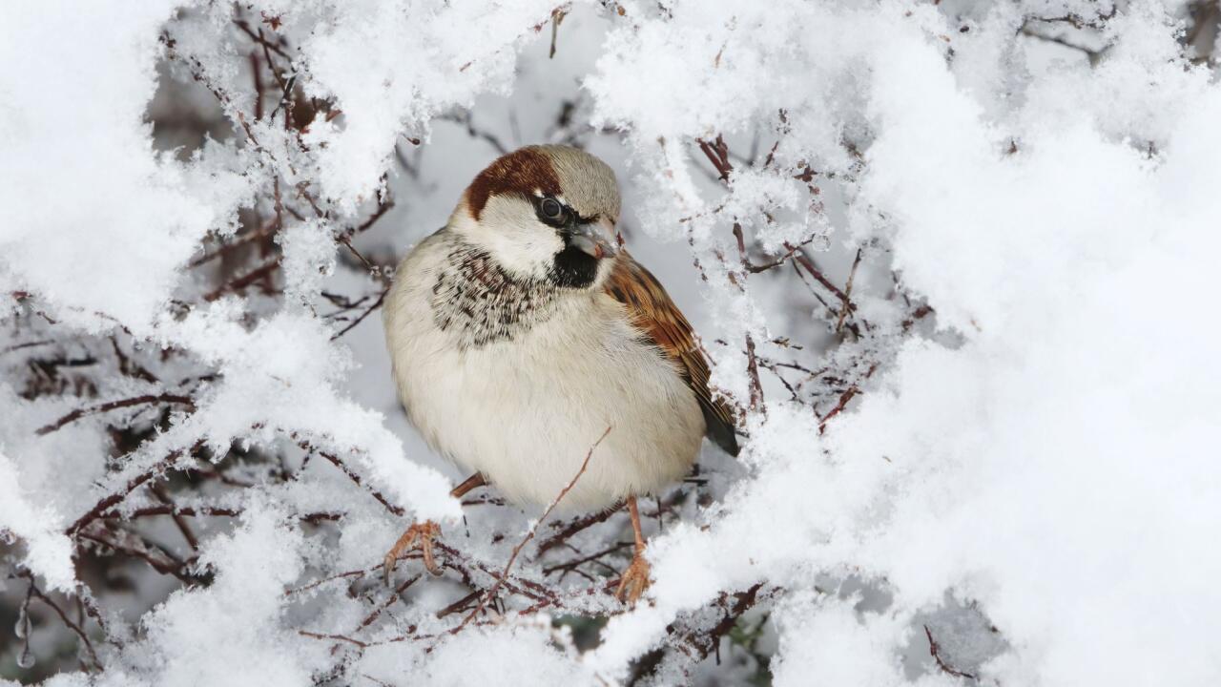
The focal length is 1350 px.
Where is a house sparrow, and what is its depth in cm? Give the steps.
Position in the image: (546, 347)
Edges: (480, 175), (645, 586)
Apparent size = √((645 − 480)² + (586 − 175)²) = 443 px
True size ≈ 10.9 cm
Depth = focal length × true size / apparent size = 1350 × 10.9 / 443 = 33.2 cm
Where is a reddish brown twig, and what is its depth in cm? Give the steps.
Position in the image: (530, 534)
Edges: (454, 632), (609, 426)
Apparent size = √((609 − 454)² + (632 − 426)²) = 258 px
True size ≈ 5.5 cm
Depth = focal length × true size / apparent size = 1350 × 5.5 / 258 = 28.8 cm
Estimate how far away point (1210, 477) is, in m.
0.26
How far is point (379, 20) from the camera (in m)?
0.29
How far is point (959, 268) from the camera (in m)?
0.27
